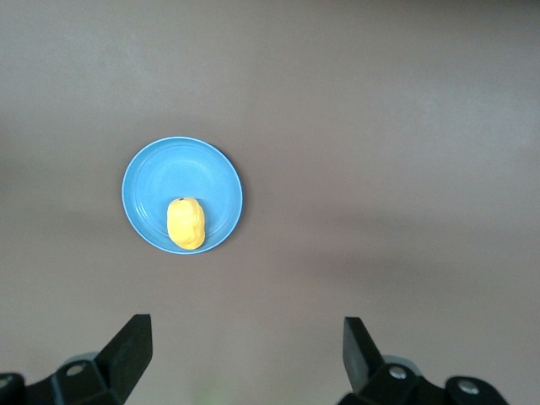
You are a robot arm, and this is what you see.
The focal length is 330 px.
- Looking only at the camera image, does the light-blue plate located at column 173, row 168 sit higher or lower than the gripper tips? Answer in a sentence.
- The light-blue plate located at column 173, row 168 is higher in the camera image.
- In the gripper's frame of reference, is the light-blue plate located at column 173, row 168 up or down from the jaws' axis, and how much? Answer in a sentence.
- In the gripper's frame, the vertical correction needed to align with the light-blue plate located at column 173, row 168 is 2.9 inches up.
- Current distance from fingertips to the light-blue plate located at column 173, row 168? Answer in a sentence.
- The light-blue plate is located 16.9 inches from the end effector's fingertips.
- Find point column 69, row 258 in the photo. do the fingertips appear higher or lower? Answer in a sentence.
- The fingertips are lower in the photo.
